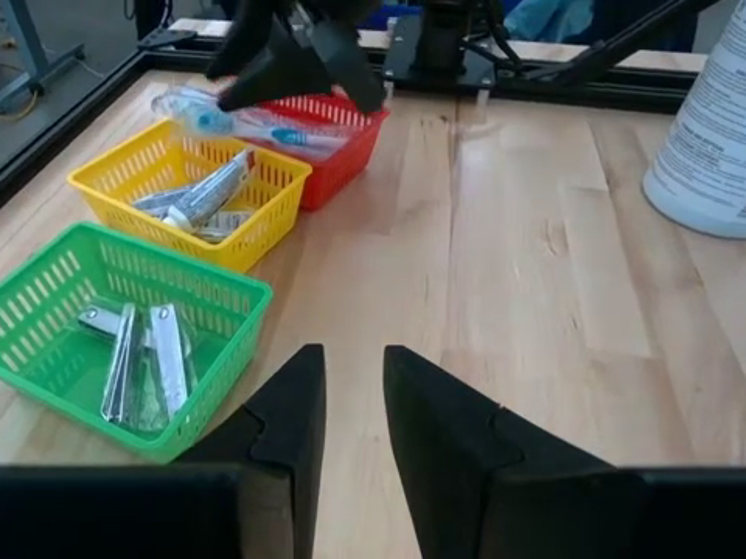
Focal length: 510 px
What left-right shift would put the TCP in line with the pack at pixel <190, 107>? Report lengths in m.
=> Looks like 0.102 m to the left.
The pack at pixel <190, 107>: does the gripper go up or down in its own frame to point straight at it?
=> Move up.
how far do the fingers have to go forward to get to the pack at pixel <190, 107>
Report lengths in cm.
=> About 30.3 cm.
